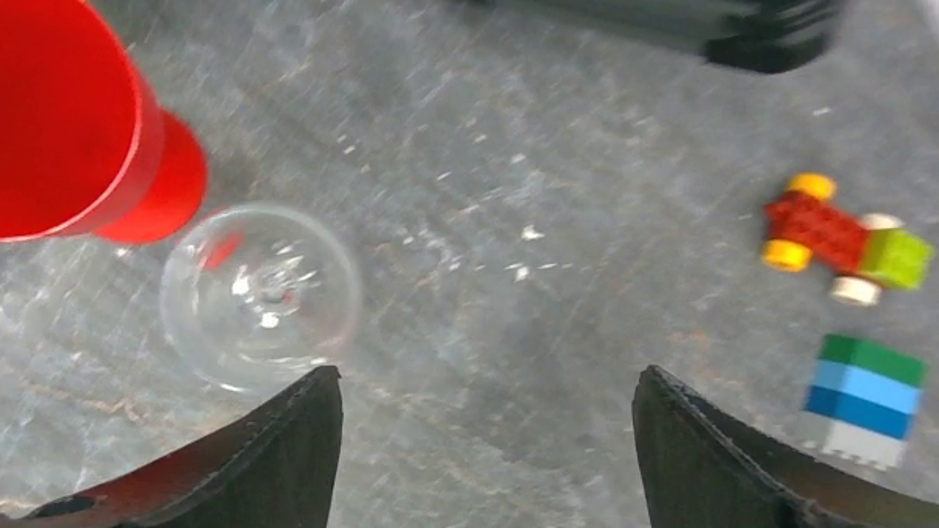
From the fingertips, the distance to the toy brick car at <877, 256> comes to 39.2 cm.
